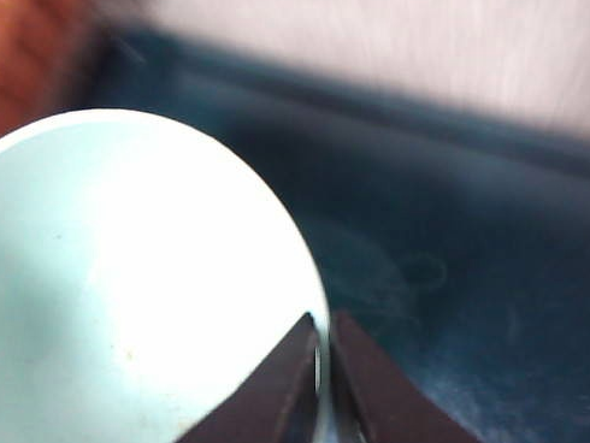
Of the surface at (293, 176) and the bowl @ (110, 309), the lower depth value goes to the bowl @ (110, 309).
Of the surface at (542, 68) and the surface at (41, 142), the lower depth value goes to the surface at (41, 142).
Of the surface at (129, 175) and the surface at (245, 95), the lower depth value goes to the surface at (129, 175).
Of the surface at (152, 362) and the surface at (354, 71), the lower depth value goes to the surface at (152, 362).
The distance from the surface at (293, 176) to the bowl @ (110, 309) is eighty-four millimetres.
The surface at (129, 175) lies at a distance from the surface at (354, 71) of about one hundred five millimetres.
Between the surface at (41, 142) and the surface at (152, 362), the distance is seventy-seven millimetres.
